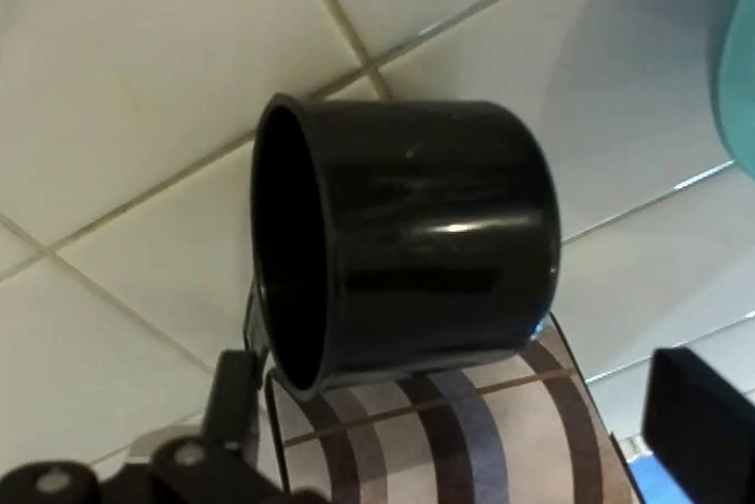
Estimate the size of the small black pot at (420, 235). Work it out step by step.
Physical span ≈ 6.5 cm
Opposite edges: (405, 102), (405, 374)
Apparent span = 374 − 102 = 272 px
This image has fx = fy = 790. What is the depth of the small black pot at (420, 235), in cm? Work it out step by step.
Distance from the camera = focal length × physical span / apparent span = 790 × 6.5 / 272 = 18.9 cm
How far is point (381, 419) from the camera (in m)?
0.287
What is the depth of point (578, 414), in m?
0.273
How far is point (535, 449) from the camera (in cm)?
26.8
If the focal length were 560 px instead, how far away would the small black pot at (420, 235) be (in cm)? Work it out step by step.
Distance from the camera = focal length × physical span / apparent span = 560 × 6.5 / 272 = 13.4 cm
